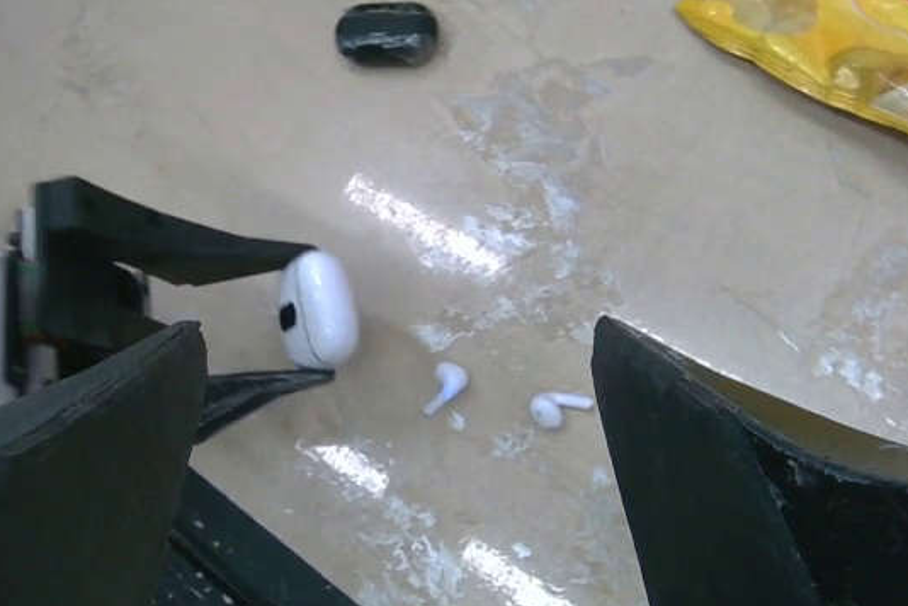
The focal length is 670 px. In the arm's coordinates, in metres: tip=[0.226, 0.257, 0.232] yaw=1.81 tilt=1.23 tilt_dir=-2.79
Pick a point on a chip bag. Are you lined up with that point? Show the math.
Chip bag: at (825, 0)
Spot straight below the gripper: (525, 420)
Offset right in the image ≈ 0.172 m
Offset up in the image ≈ 0.205 m
Image right, in the arm's axes = (cos(yaw), sin(yaw)) = (cos(1.81), sin(1.81)) = (-0.237, 0.972)
Image up, in the arm's axes = (-sin(yaw), cos(yaw)) = (-0.972, -0.237)
Move = offset right * image right + offset up * image up = 0.172 * (-0.237, 0.972) + 0.205 * (-0.972, -0.237) = (-0.240, 0.119) m
Target = tip + move = (0.226, 0.257) + (-0.240, 0.119) = (-0.014, 0.376) m
Distance to move = sqrt((-0.240)^2 + 0.119^2) = 0.268 m
Lined up (within 0.02 m)? 0.268 >= 0.02, so no
